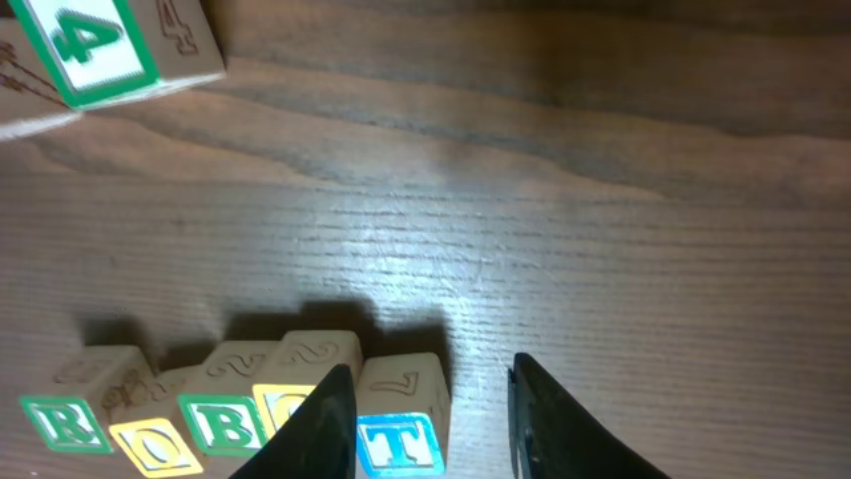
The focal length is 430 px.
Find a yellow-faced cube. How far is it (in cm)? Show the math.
Pixel: (311, 351)
Edges: (256, 400), (355, 336)
Apparent size = √((355 - 256)² + (400 - 336)²) = 118 px
Physical size ≈ 4.0 cm
Distance = focal length · physical size / apparent size = 430 · 4.0 / 118 = 14.6 cm
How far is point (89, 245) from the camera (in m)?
0.168
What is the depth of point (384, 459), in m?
0.153
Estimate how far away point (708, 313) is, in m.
0.145
